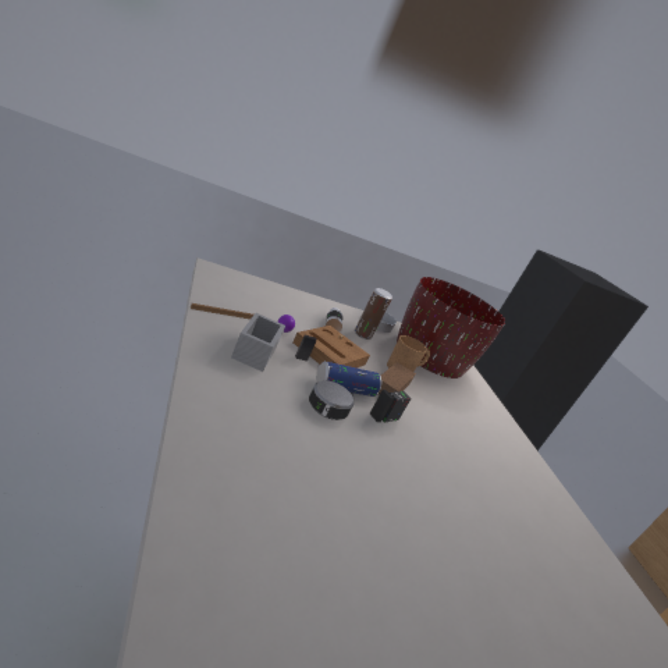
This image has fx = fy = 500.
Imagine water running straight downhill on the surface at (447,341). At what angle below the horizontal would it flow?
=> 84 deg
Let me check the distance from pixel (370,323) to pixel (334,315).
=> 10.2 centimetres
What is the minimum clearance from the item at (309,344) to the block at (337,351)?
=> 1.7 centimetres
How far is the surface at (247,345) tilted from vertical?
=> 1 deg
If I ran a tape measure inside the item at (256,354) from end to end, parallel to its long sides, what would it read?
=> 9.5 centimetres
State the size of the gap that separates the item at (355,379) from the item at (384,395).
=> 4.2 centimetres
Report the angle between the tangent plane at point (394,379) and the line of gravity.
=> 89 deg
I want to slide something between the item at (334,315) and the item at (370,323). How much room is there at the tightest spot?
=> 4.4 centimetres
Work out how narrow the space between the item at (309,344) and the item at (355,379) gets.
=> 5.5 centimetres
